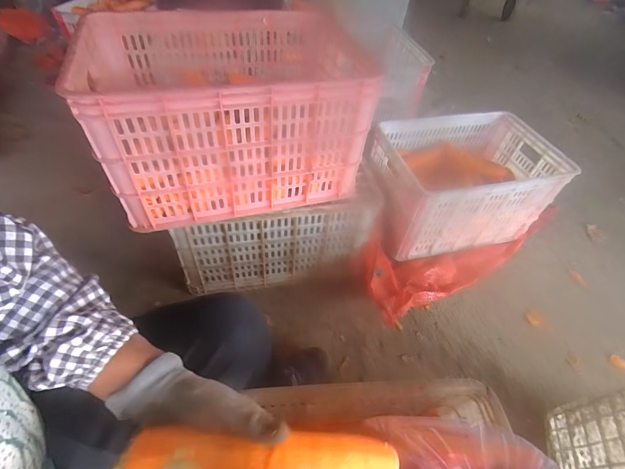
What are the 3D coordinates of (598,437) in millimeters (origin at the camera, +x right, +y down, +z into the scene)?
(518, 366, 584)

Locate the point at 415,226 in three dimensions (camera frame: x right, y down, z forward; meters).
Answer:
(0.277, -0.021, 0.867)

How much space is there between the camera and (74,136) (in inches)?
49.51

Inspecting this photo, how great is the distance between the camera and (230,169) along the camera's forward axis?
0.58 meters

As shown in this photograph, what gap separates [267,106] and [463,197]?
1.815 ft

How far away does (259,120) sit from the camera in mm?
528

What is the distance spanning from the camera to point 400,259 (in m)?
0.95

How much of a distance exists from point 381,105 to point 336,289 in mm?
779

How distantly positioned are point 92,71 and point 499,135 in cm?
114.1

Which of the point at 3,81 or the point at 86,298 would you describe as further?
the point at 3,81

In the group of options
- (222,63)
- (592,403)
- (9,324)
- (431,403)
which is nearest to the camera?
(9,324)

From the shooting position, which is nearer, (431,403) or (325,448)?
(325,448)

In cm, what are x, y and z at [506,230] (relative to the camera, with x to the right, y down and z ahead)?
(58.9, -1.1, 97.8)

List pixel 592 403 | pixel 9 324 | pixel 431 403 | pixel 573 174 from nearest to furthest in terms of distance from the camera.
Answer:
pixel 9 324
pixel 431 403
pixel 592 403
pixel 573 174

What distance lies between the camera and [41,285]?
0.912 feet

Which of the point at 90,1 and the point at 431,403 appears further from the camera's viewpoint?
the point at 90,1

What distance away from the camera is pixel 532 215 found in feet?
3.11

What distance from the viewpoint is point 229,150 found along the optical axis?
1.797 ft

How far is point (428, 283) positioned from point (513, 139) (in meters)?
0.54

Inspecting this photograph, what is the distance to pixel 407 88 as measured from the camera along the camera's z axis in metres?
1.20

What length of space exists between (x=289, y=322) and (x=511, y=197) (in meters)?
0.68

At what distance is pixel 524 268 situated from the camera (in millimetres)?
996

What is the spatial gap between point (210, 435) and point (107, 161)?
43.6 cm
